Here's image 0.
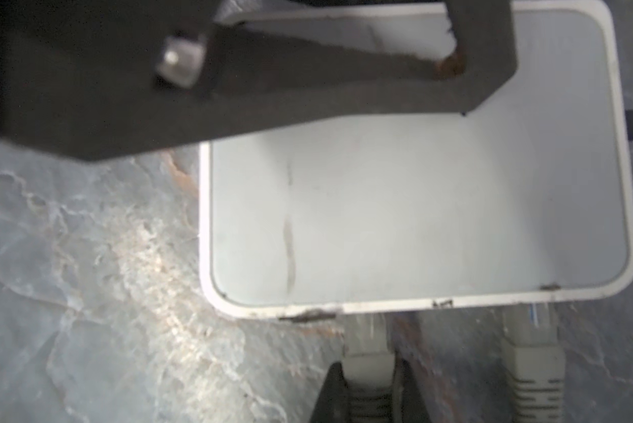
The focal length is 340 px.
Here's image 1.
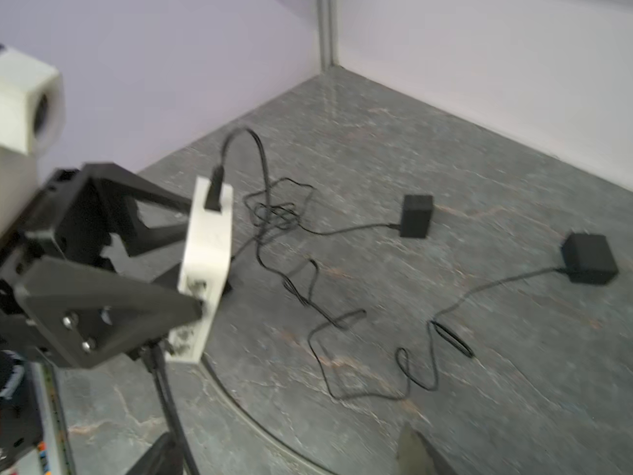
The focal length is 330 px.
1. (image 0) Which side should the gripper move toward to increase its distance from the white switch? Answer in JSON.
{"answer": "left"}
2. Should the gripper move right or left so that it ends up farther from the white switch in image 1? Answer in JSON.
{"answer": "right"}
